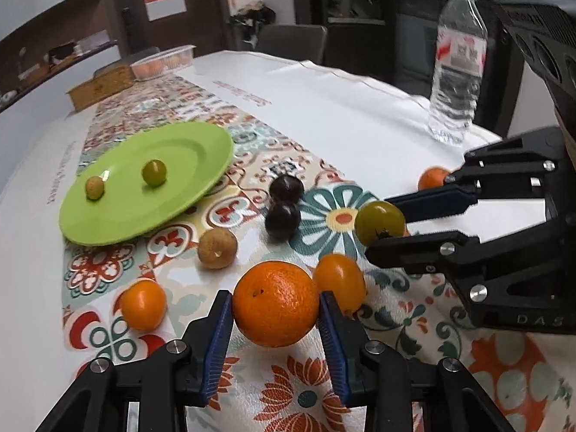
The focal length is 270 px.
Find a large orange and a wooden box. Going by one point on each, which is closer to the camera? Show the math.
Large orange: pixel (276, 296), depth ≈ 11.0 cm
Wooden box: pixel (118, 79), depth ≈ 74.0 cm
Depths: 11.0 < 74.0
Closer to the camera: large orange
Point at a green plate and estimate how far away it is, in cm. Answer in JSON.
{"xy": [195, 151], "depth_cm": 29.6}
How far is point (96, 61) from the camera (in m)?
1.232
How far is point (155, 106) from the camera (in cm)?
50.0
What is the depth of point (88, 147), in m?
0.411
